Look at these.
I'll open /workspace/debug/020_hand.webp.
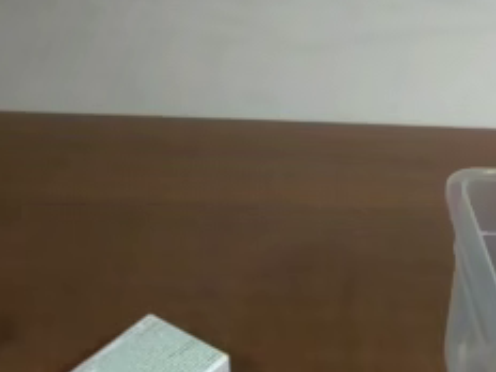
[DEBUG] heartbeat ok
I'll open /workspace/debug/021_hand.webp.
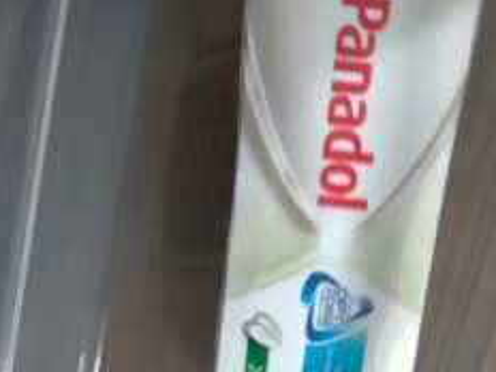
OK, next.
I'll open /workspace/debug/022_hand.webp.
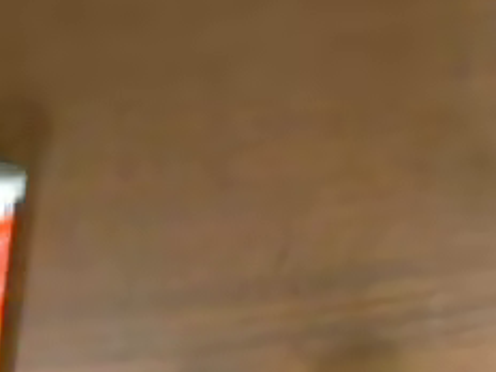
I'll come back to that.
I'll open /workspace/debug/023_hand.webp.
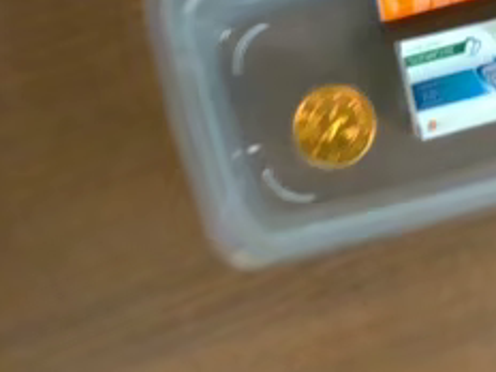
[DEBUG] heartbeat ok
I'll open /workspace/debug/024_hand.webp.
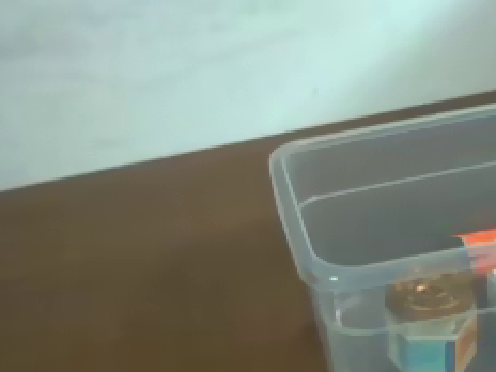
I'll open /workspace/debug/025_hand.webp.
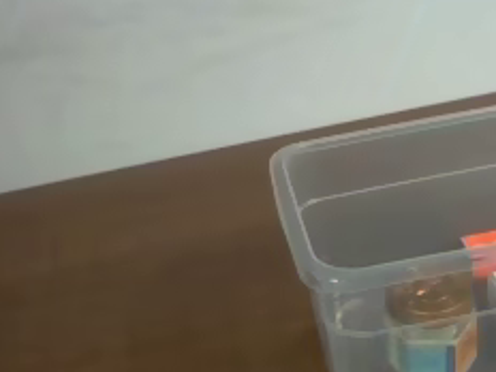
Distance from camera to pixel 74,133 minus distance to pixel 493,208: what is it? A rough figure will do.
~0.26 meters

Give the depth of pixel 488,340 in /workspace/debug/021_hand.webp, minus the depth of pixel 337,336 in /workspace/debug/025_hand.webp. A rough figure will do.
-0.08 meters

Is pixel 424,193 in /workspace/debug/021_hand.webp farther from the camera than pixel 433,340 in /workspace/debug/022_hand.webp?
No

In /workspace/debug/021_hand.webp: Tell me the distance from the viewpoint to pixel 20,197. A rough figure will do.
~0.20 meters

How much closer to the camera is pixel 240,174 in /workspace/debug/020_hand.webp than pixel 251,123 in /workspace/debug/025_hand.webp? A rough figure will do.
0.10 meters

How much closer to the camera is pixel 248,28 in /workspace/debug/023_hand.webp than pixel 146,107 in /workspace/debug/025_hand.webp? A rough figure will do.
0.24 meters

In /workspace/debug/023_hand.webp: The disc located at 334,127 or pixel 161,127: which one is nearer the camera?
The disc located at 334,127

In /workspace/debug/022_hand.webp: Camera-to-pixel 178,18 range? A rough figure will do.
~0.31 meters

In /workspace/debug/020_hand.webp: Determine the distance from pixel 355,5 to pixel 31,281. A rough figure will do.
~0.35 meters

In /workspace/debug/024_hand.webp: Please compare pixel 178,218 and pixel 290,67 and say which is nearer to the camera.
Pixel 178,218

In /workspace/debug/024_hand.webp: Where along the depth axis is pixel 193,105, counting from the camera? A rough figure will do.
~0.63 meters

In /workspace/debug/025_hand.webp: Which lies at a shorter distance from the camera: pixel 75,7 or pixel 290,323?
Pixel 290,323

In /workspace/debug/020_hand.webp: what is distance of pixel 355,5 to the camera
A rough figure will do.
~0.59 meters

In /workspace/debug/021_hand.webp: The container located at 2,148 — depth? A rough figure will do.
~0.20 meters

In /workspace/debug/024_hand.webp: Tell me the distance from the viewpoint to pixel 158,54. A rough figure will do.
~0.61 meters

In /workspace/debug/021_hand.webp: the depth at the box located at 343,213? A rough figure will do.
~0.16 meters

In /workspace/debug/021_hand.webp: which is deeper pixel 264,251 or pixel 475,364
Pixel 475,364

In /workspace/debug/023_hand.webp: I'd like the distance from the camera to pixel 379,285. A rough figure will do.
~0.39 meters

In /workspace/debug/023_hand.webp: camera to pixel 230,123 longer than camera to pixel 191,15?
Yes

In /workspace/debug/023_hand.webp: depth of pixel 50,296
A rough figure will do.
~0.41 meters

